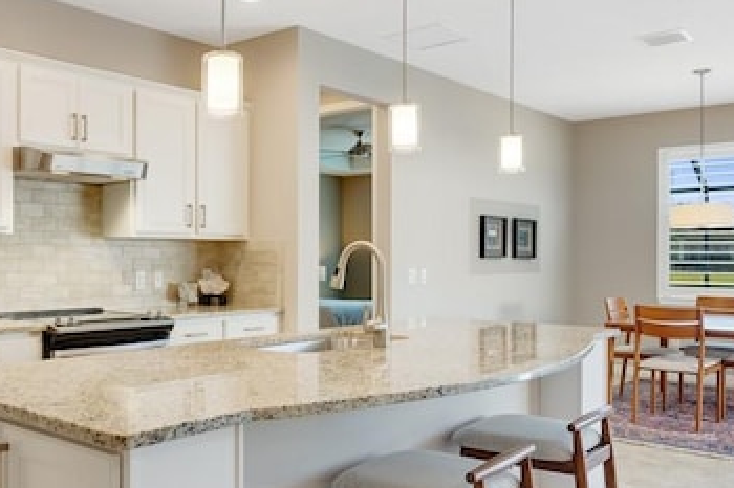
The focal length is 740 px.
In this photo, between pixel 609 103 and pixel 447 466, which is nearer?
pixel 447 466

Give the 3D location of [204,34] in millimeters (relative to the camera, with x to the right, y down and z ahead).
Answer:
(-1069, -1375, 4745)

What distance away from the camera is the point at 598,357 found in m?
3.43

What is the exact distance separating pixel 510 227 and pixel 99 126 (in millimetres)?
4248

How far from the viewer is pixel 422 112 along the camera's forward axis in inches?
229

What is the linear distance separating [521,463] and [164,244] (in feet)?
10.4

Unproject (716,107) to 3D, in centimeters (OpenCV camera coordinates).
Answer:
(332, -132, 775)

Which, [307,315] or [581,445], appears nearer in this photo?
[581,445]

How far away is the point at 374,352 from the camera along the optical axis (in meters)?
2.48

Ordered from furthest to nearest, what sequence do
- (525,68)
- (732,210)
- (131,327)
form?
(732,210), (525,68), (131,327)

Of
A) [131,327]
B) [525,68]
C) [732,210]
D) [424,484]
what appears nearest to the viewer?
[424,484]

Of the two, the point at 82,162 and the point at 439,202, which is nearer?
the point at 82,162

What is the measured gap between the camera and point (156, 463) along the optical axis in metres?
1.42

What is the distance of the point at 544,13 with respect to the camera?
463 centimetres

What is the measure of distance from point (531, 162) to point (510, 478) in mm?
5812

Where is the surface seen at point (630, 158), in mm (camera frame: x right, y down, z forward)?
(2679, -894, 8179)

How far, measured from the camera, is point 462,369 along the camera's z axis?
214cm

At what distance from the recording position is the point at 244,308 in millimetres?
4608

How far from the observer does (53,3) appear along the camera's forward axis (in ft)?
13.1

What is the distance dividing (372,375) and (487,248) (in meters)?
4.83

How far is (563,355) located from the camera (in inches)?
99.5

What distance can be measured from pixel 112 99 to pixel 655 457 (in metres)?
3.90

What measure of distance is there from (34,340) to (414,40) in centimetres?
315
